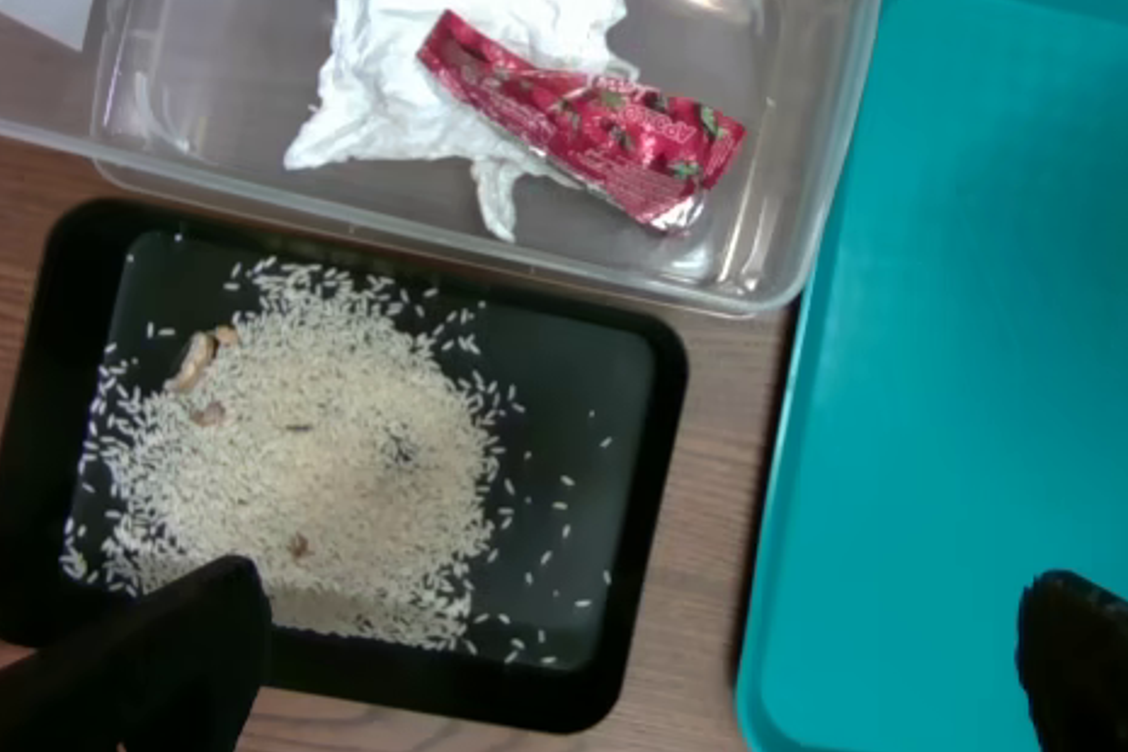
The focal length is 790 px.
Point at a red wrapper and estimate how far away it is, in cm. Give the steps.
Position in the image: (648, 146)
Endpoints: (427, 41), (714, 184)
Size in pixels = √((714 - 427)² + (184 - 41)²) = 321 px
Actual size ≈ 13.2 cm
Distance = focal length × actual size / size in pixels = 790 × 13.2 / 321 = 32.5 cm
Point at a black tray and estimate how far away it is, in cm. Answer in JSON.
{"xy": [593, 360], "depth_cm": 37.5}
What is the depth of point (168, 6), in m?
0.355
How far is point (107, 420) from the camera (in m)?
0.354
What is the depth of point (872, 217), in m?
0.387
